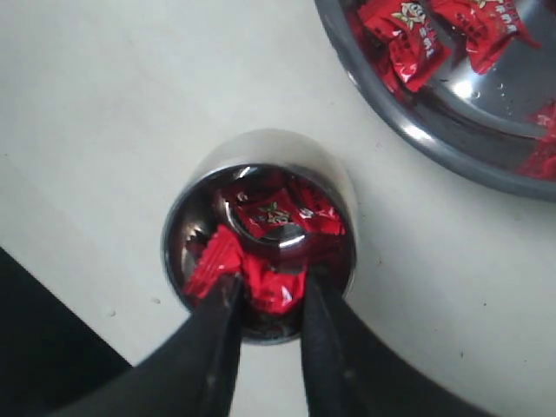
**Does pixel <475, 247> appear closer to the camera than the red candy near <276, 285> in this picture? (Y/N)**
N

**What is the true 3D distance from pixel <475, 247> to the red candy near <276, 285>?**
Just about 143 mm.

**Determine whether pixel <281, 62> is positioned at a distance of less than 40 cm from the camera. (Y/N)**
Y

